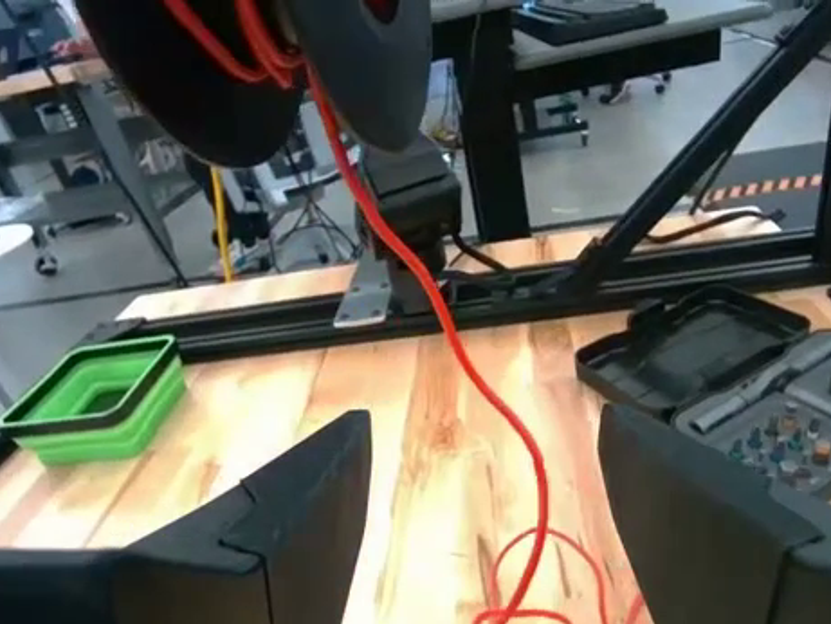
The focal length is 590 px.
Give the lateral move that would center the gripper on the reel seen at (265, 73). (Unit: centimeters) Left: 4.2 cm.
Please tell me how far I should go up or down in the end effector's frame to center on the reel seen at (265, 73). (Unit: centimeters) Up: 6.3 cm.
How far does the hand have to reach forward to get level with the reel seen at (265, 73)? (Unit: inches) 0.8 in.
